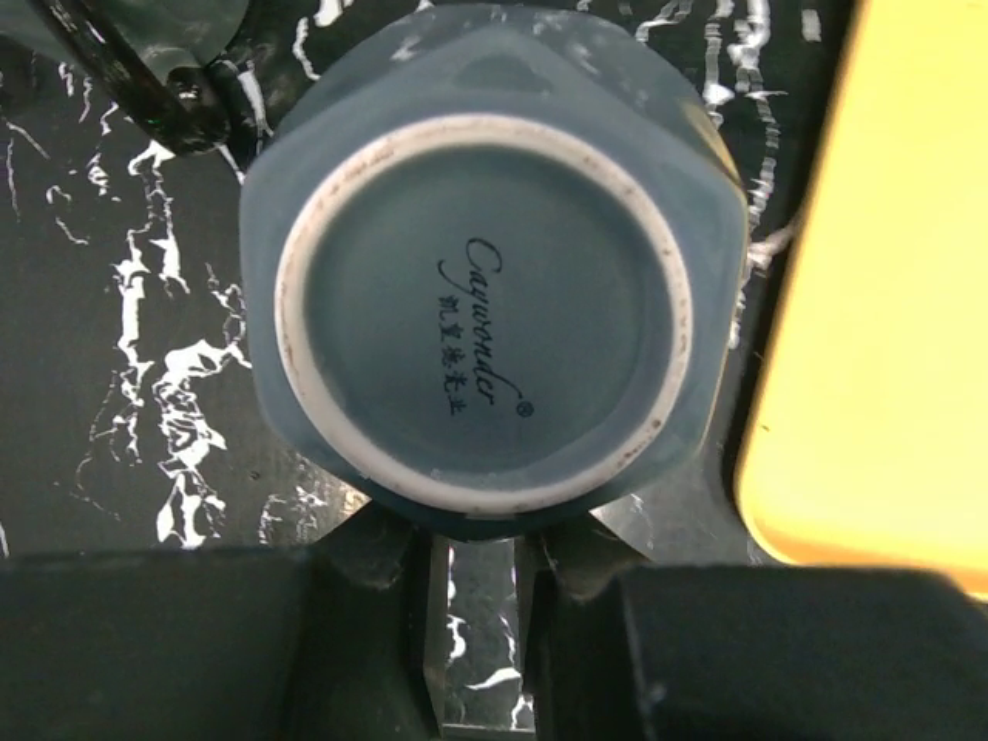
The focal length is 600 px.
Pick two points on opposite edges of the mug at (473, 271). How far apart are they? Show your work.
Physical span ≈ 5.7 cm
Edges: (243, 271), (740, 271)
Span in pixels = 740 - 243 = 497 px
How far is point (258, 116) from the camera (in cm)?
21.4
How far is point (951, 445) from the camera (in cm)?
23.4
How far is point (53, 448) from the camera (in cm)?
23.6
